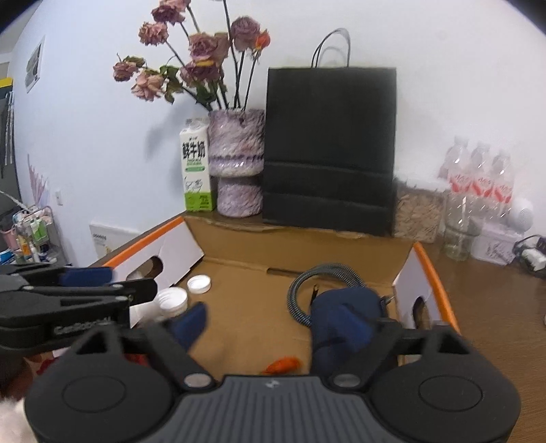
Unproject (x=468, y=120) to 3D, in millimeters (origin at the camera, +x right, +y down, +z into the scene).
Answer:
(431, -279, 384)

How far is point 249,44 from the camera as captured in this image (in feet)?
1.143

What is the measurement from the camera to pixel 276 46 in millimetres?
465

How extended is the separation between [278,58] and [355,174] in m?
0.341

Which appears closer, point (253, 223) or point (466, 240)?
point (466, 240)

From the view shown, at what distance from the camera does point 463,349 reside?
0.216ft

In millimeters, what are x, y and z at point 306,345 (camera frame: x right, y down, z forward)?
(32, 97, 236)

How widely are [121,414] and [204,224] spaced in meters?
0.336

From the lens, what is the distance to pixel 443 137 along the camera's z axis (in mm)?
429

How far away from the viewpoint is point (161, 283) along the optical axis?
0.297m

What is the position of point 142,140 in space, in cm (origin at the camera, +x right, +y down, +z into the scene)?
(-43.8, -35.2, 71.5)

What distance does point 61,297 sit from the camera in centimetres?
9.8

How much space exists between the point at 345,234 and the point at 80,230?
1.413m

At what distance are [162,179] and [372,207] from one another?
64.1 centimetres

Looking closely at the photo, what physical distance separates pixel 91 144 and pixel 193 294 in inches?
38.89

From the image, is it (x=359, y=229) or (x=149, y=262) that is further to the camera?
(x=359, y=229)

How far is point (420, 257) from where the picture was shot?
254 mm

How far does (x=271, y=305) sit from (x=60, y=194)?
1519 mm

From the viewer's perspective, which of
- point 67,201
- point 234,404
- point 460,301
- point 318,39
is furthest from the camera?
point 67,201

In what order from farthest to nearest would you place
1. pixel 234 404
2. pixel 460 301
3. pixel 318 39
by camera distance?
pixel 318 39
pixel 460 301
pixel 234 404

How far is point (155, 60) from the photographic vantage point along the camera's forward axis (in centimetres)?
57.4

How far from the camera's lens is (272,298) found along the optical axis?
304mm

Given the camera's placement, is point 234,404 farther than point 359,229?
No
